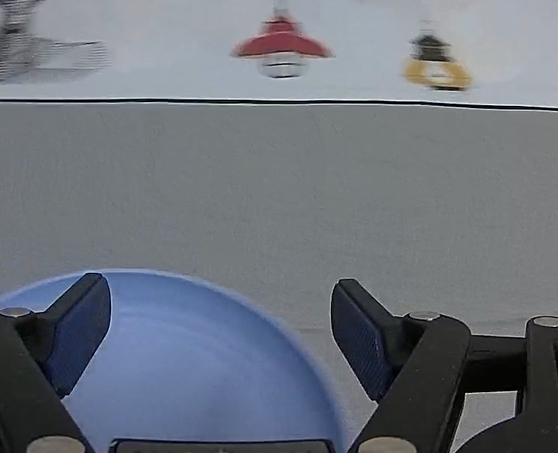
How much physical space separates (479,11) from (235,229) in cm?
33.8

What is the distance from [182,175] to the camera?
36.9 cm

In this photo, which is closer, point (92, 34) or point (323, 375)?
point (323, 375)

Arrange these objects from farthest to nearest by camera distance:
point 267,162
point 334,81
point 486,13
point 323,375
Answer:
point 486,13
point 334,81
point 267,162
point 323,375

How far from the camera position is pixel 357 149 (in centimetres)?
39.6

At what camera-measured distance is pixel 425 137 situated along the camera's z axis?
0.411 meters

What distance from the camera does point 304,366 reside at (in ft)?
0.817

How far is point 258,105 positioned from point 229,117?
0.027 metres

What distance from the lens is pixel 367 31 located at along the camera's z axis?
1.581ft

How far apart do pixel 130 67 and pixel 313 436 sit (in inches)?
13.74

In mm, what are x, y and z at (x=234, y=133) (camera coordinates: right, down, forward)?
(-32, -68, 405)

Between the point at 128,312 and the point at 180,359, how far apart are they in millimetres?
37

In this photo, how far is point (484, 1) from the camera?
1.603 feet

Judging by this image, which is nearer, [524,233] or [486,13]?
[524,233]

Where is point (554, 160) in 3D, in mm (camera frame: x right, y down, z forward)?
(215, -45, 397)

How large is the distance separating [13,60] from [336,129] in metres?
0.297

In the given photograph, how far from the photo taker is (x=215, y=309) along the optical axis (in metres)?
0.272

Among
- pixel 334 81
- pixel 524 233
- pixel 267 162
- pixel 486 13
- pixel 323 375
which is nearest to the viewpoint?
pixel 323 375

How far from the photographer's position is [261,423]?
0.800 ft

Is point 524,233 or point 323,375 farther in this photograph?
point 524,233

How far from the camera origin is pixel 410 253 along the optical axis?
0.329 meters

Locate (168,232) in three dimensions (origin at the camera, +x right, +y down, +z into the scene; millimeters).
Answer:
(-66, 4, 333)

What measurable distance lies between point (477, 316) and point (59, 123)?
0.324 metres
